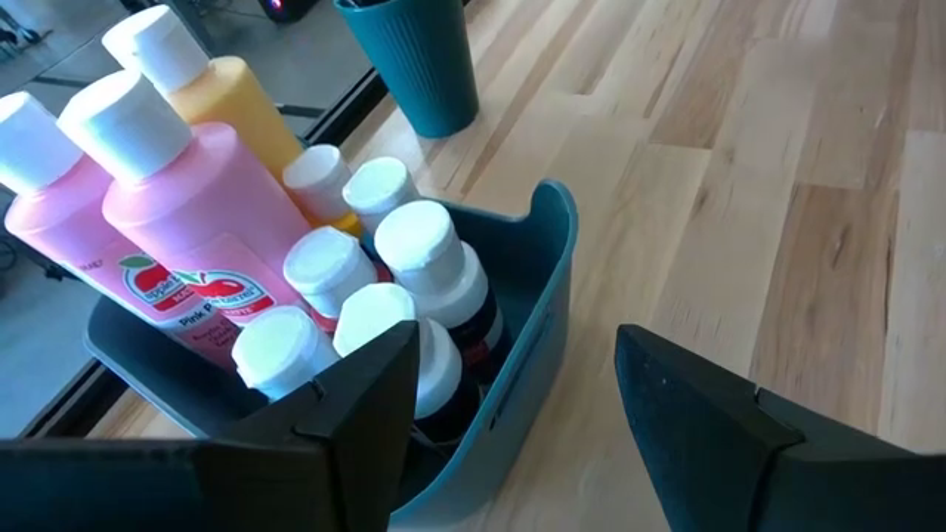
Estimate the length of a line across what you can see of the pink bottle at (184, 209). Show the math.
Physical size ≈ 4.6 cm
Edge pixels: (150, 253), (239, 141)
Size in the image = √((239 − 150)² + (253 − 141)²) = 143 px
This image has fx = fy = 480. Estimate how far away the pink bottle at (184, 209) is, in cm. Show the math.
Depth = focal length × physical size / size in the image = 480 × 4.6 / 143 = 15.4 cm
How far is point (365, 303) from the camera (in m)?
0.145
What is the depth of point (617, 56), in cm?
36.6
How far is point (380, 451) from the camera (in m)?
0.078
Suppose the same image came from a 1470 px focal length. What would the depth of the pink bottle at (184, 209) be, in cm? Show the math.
Depth = focal length × physical size / size in the image = 1470 × 4.6 / 143 = 47.3 cm
